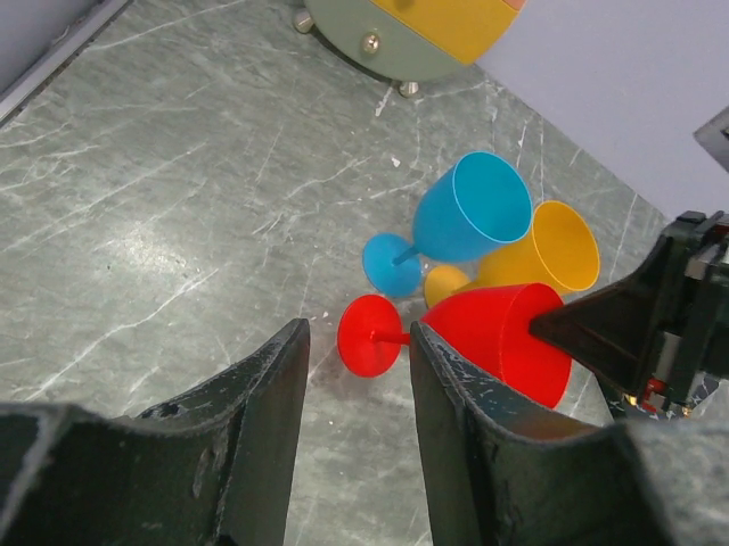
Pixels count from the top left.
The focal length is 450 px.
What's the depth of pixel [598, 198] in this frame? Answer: Looks like 740 mm.
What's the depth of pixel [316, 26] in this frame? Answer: Looks like 554 mm.
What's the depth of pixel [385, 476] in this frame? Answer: Looks like 416 mm.
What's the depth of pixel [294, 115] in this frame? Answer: Looks like 497 mm.
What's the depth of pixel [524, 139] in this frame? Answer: Looks like 691 mm.
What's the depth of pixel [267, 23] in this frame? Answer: Looks like 520 mm.
